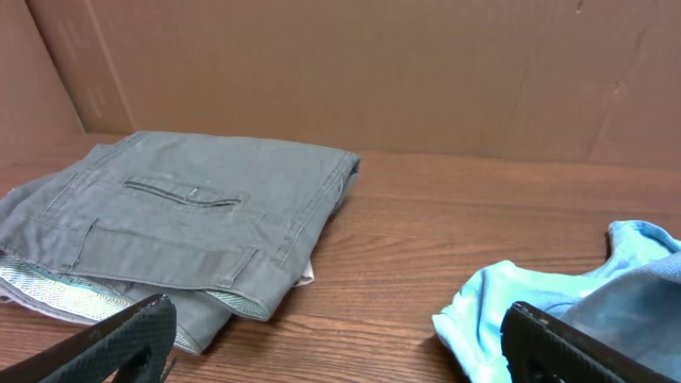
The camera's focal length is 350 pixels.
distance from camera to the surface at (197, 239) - 29.2 cm
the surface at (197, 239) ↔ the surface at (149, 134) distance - 21.2 cm
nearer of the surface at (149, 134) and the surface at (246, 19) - the surface at (149, 134)
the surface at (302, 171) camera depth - 37.4 cm
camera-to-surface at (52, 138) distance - 58.5 cm
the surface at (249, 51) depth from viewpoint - 53.2 cm
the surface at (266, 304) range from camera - 23.8 cm
